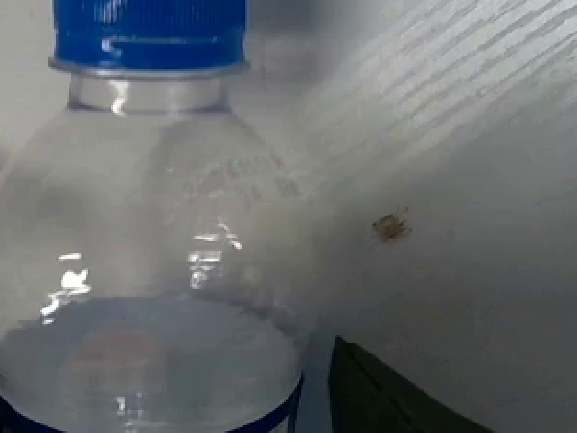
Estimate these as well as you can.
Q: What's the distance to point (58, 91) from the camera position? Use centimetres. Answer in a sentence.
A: That's 17.7 cm.
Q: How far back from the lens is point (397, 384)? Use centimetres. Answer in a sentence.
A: It's about 11.9 cm away.
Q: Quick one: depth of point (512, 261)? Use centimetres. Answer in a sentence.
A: That's 13.3 cm.
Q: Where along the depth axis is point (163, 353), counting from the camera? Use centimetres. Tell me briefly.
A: Around 10.6 cm.
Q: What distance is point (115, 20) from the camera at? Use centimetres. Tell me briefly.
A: Approximately 10.3 cm.
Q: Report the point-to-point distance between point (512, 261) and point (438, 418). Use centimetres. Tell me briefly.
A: 3.9 cm
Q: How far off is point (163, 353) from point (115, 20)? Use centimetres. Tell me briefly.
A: Straight line: 4.7 cm.
